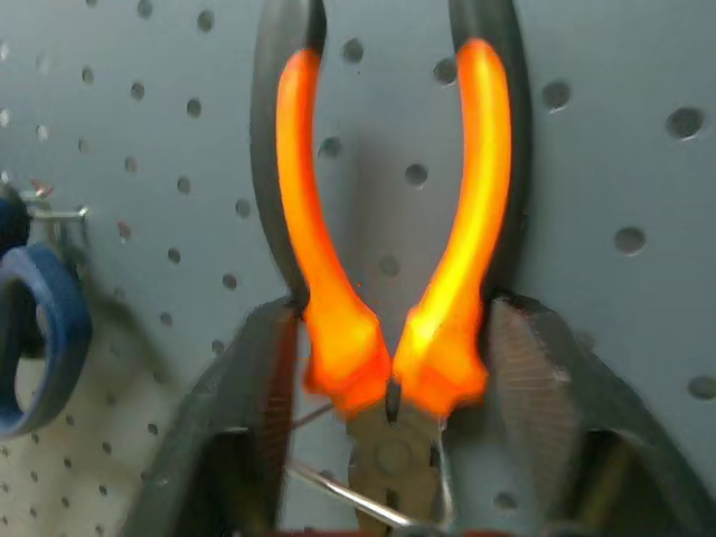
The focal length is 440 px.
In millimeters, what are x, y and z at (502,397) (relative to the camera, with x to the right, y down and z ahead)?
(31, 27, 92)

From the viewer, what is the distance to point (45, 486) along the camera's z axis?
0.21 meters

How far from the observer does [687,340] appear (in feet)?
0.30

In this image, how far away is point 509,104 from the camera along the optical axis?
86 millimetres

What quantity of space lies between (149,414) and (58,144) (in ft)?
0.34

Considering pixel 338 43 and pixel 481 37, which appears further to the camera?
pixel 338 43

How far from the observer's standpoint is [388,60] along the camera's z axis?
0.340ft

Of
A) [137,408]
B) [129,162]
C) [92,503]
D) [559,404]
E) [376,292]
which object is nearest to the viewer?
[559,404]

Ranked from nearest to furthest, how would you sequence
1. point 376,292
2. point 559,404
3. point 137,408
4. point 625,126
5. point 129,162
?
point 559,404 → point 625,126 → point 376,292 → point 129,162 → point 137,408

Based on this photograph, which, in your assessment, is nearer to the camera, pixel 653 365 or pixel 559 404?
pixel 559 404

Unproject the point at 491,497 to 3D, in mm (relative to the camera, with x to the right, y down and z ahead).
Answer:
(35, 57, 110)

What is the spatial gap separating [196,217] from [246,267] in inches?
0.91

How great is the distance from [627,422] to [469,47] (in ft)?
0.23

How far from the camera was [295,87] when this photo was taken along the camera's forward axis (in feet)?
0.27

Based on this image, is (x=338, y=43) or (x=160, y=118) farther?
(x=160, y=118)

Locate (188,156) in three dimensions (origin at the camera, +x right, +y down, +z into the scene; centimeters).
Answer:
(-5.0, -3.5, 13.3)

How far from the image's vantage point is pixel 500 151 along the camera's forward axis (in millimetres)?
87

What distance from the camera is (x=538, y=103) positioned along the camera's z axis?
0.299 feet

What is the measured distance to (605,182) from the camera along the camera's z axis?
0.09 meters

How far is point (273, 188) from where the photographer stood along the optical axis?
88mm

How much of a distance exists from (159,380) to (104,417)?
1.70 inches

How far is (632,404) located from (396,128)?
75mm

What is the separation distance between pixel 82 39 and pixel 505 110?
140 mm
